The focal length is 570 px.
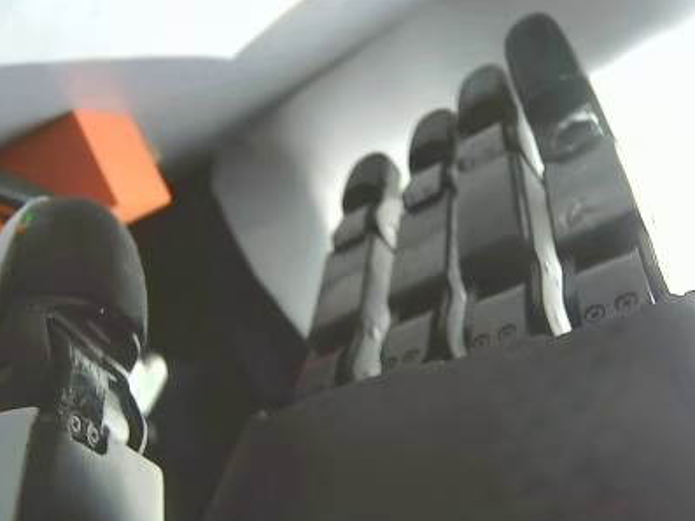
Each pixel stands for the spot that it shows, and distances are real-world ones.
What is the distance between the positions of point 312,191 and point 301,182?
1.3 cm

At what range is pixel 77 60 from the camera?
0.836 feet

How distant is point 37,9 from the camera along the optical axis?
0.204 meters

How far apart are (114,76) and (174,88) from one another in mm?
54

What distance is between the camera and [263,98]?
0.455 meters

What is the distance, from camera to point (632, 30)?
33.6cm

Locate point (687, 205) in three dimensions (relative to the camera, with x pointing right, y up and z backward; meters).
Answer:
(0.211, 0.034, -0.349)

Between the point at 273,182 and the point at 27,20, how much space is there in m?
0.337

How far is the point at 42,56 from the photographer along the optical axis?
0.787 ft

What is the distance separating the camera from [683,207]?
350mm

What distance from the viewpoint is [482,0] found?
0.378 meters

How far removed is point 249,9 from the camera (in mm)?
276

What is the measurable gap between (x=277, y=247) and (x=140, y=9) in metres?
0.341

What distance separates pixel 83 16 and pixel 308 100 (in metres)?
0.269

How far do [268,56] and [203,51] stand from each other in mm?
65

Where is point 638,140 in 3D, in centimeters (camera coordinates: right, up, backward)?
(18.0, 7.4, -35.2)

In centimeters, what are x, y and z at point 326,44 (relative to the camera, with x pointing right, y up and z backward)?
(-1.4, 14.3, -38.8)

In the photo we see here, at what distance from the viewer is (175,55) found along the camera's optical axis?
0.962ft
